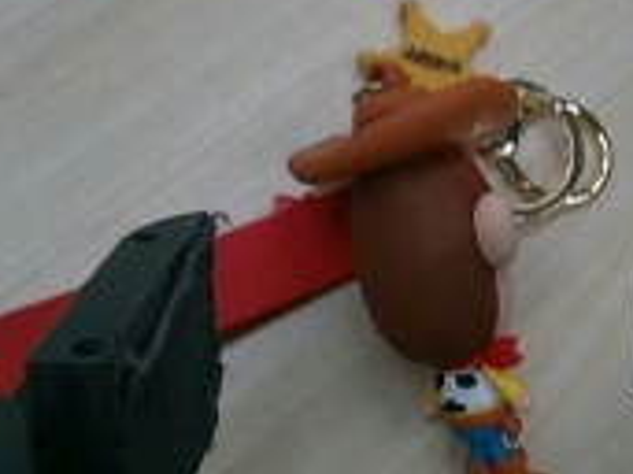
Input: How far does the camera sit from point (386, 409)? (in metres)
Output: 0.143 m.
Input: Depth order question: does point (497, 305) come after point (68, 264) going away from the camera? Reply YES or NO.
Output: NO.
Input: What is the distance between the camera and point (212, 112)? (in metres)
Output: 0.159 m.
Input: In this photo, does point (294, 231) lie less than 0.06 m from the point the shot was taken from? Reply YES or NO.
Output: NO.
Input: Using depth, how far is point (497, 305) from point (490, 198)? (in metres)
Output: 0.017 m.
Input: Looking at this photo, what's the depth of point (490, 198)? (in metres)
Output: 0.119 m.
Input: Is point (86, 20) out past 0.35 m from the camera? Reply YES or NO.
Output: NO.
